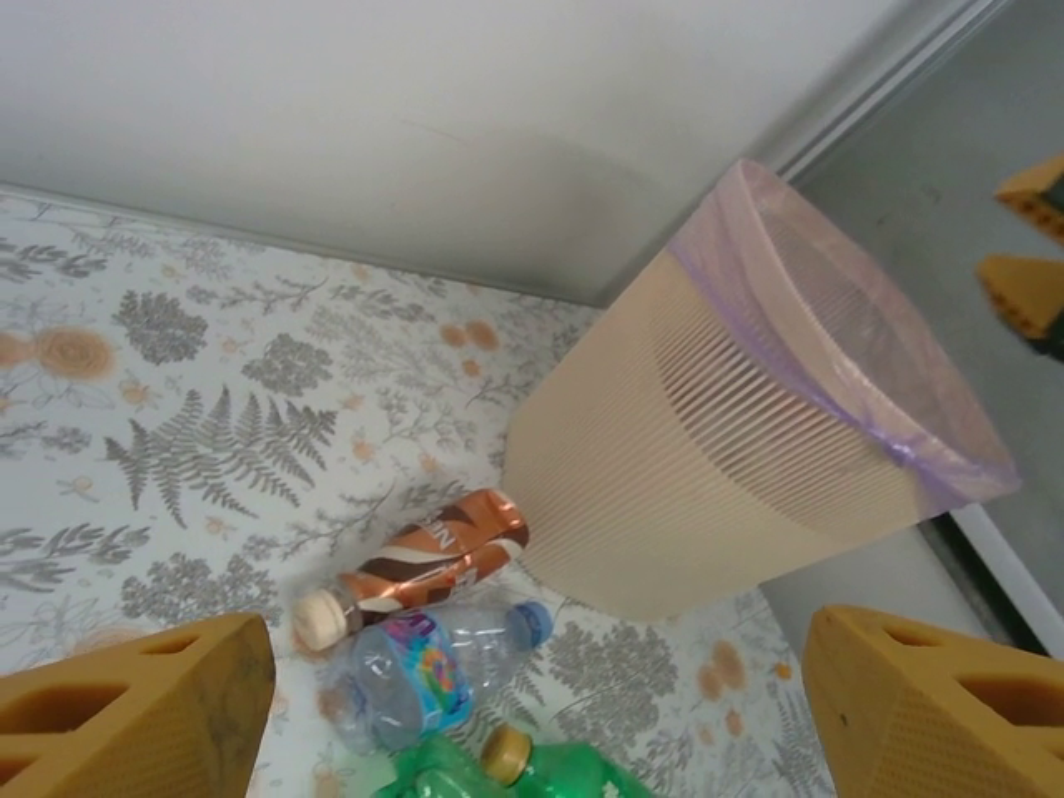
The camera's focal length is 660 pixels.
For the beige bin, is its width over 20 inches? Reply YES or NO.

NO

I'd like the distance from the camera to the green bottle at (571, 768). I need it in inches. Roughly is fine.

Looks like 15 inches.

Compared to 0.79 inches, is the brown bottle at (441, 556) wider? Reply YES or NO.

YES

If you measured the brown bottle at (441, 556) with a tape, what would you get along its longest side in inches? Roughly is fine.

7 inches end to end.

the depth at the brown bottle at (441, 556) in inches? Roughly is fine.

Depth: 16 inches.

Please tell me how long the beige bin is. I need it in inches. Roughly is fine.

Around 14 inches long.

